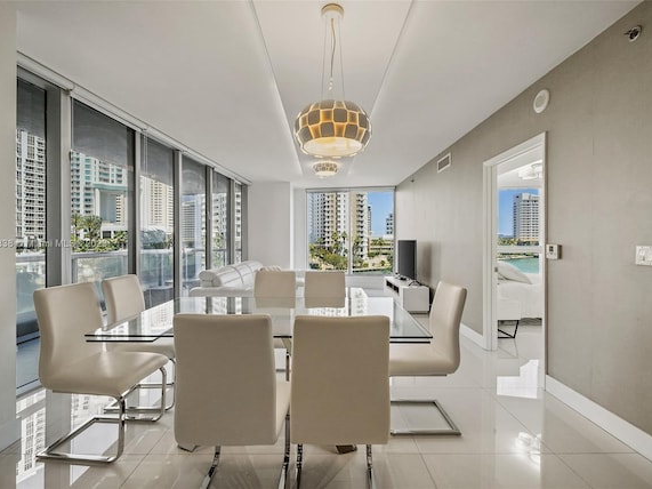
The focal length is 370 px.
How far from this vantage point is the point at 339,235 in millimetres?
9242

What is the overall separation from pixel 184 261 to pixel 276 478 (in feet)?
13.2

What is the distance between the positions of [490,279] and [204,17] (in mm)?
3559

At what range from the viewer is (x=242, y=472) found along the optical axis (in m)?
1.94

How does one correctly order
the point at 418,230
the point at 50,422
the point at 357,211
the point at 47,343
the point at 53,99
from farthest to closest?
1. the point at 357,211
2. the point at 418,230
3. the point at 53,99
4. the point at 50,422
5. the point at 47,343

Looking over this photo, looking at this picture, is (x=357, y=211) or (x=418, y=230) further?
(x=357, y=211)

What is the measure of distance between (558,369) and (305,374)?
7.66 ft

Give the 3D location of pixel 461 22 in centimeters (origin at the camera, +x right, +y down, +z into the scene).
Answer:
(81, -133, 222)

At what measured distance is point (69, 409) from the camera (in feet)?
8.73

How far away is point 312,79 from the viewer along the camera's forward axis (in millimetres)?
3016

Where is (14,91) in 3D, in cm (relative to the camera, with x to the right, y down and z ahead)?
(-188, -92, 224)

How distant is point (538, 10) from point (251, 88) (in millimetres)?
2163

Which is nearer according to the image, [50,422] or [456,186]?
[50,422]

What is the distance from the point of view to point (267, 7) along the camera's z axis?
81.5 inches

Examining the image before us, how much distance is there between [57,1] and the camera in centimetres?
207

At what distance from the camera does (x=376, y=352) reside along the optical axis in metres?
1.53

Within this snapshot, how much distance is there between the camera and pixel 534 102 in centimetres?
309

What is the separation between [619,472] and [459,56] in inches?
105

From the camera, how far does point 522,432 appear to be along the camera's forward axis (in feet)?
7.67

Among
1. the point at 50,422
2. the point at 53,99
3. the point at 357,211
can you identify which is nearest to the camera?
the point at 50,422

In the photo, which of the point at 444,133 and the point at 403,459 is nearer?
the point at 403,459

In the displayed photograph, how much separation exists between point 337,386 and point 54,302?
5.56 ft

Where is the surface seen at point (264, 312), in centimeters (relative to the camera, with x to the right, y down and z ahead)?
(-40, 45, 243)
